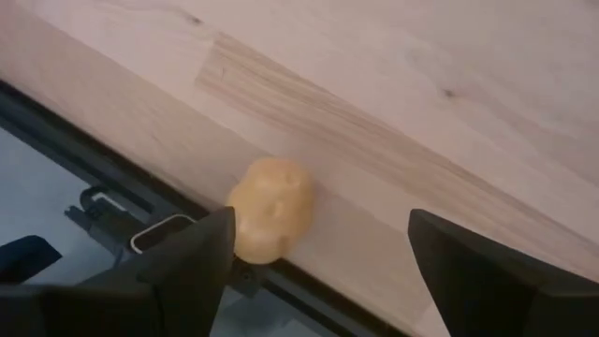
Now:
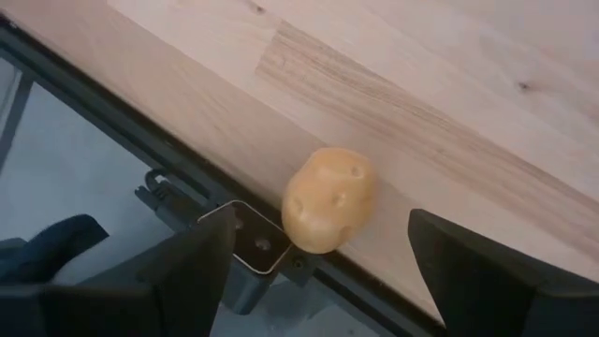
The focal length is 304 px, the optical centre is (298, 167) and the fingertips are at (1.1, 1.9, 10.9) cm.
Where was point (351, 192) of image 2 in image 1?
[287, 201]
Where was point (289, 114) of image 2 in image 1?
[230, 125]
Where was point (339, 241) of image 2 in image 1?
[280, 250]
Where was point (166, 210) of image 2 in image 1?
[99, 229]
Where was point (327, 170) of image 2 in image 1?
[264, 181]
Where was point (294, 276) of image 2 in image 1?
[242, 288]
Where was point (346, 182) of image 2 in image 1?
[283, 192]
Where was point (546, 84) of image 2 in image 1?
[468, 92]
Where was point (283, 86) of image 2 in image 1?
[223, 97]
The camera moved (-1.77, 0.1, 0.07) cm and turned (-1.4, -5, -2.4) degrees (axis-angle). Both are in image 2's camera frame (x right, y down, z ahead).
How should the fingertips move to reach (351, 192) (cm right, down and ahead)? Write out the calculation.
Same point in image 1: (287, 201)
Lens distortion: small
Corrected for the turn = (287, 201) rotated by (1.4, 5, 2.4) degrees = (312, 194)
Parallax in x = 312 − 351 = -39 px
Pixels from centre = 312 − 298 = 14 px
Depth = (focal length × move right − pixels from centre × move ahead) / parallax = (304 × (-1.77) − 14 × 0.07) / (-39) = (-538.08 − 0.98) / (-39) = -539.06 / (-39) = 13.8 cm
Right of the camera = (x − centre x) × depth / focal length = (351 − 298) × 13.8 / 304 = 2.4 cm
Down from the camera = (y − centre y) × depth / focal length = (192 − 167) × 13.8 / 304 = 1.1 cm
Offset = (right, down, depth) − fingertips = (2.4, 1.1, 13.8) − (1.1, 1.9, 10.9) = (1.3, -0.8, 2.9) cm
If I closed now, would that point be between the fingertips? no
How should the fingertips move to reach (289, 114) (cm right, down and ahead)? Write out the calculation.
Same point in image 1: (230, 125)
Lens distortion: small
Corrected for the turn = (230, 125) rotated by (1.4, 5, 2.4) degrees = (259, 116)
Parallax in x = 259 − 289 = -30 px
Pixels from centre = 259 − 298 = -39 px
Depth = (focal length × move right − pixels from centre × move ahead) / parallax = (304 × (-1.77) − (-39) × 0.07) / (-30) = (-538.08 − (-2.73)) / (-30) = -535.35 / (-30) = 17.8 cm
Right of the camera = (x − centre x) × depth / focal length = (289 − 298) × 17.8 / 304 = -0.5 cm
Down from the camera = (y − centre y) × depth / focal length = (114 − 167) × 17.8 / 304 = -3.1 cm
Offset = (right, down, depth) − fingertips = (-0.5, -3.1, 17.8) − (1.1, 1.9, 10.9) = (-1.6, -5.0, 6.9) cm
If I closed now, would that point be between the fingertips? no
